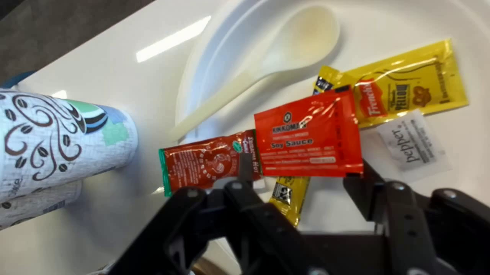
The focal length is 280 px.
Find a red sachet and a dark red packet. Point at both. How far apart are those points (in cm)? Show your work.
Red sachet: at (308, 133), depth ≈ 16.8 cm
Dark red packet: at (203, 162), depth ≈ 20.9 cm
Offset in the image plane ≈ 7.2 cm
Depth offset = 20.9 - 16.8 = 4.1 cm
Straight-line distance = sqrt(offset in the image plane^2 + depth offset^2) = sqrt(7.2^2 + 4.1^2) = 8.3 cm
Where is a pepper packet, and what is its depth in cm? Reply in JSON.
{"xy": [411, 141], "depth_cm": 16.4}
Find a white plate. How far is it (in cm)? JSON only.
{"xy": [386, 26], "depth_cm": 16.7}
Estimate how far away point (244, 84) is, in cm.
19.2
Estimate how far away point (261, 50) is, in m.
0.20
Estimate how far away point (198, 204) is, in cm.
11.0
